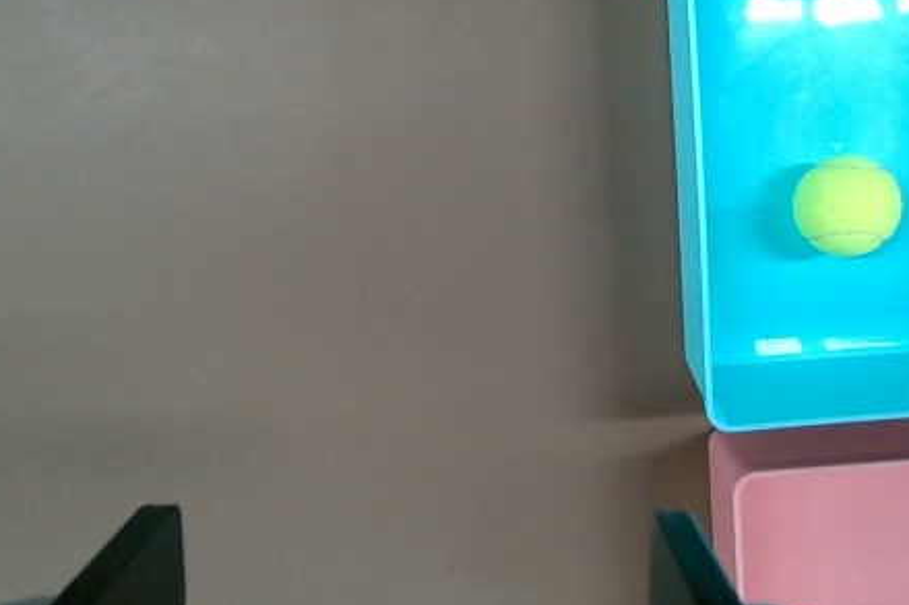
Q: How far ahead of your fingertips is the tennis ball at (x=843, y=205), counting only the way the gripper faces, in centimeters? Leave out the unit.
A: 35.0
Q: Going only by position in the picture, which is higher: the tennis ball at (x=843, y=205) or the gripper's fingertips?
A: the tennis ball at (x=843, y=205)
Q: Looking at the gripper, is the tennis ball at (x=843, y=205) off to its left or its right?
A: right
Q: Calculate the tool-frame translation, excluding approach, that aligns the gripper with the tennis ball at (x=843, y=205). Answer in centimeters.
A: right: 24.9, then up: 4.1
